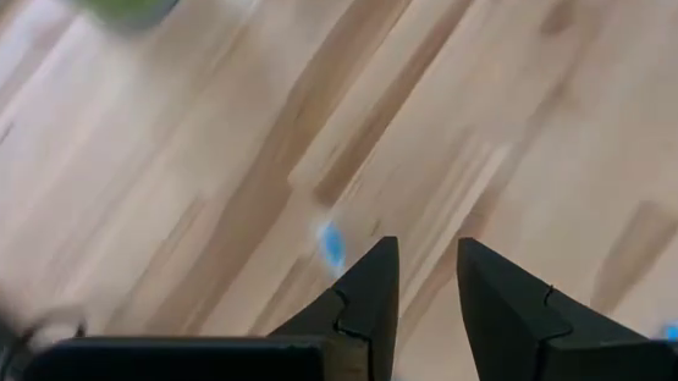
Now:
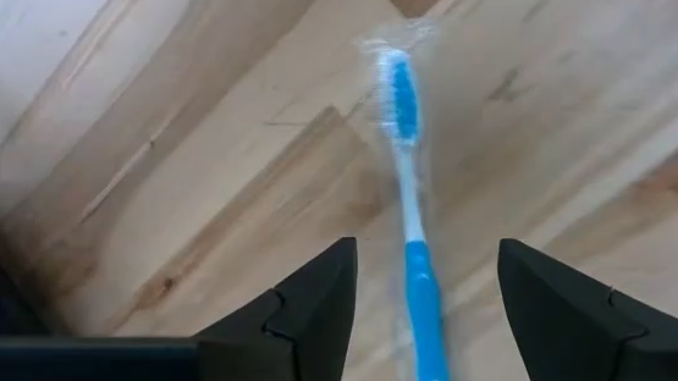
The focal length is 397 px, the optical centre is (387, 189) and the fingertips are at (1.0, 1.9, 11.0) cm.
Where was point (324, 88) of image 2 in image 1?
[294, 250]
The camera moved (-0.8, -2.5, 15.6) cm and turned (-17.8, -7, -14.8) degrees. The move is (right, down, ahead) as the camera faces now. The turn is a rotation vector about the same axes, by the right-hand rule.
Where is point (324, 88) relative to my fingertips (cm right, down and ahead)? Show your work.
Match in image 1: (294, 250)
Lens distortion: small, but the parallax is too slight for a reliable depth
Estimated depth: about 14.5 cm
Right of the camera = (x - centre x) * depth / focal length = (324 - 387) * 14.5 / 397 = -2.3 cm
Down from the camera = (y - centre y) * depth / focal length = (88 - 189) * 14.5 / 397 = -3.7 cm
From the fingertips = (right, down, depth) - fingertips = (-2.3, -3.7, 14.5) - (1.0, 1.9, 11.0) = (-3.3, -5.6, 3.5) cm
Between the fingers? no
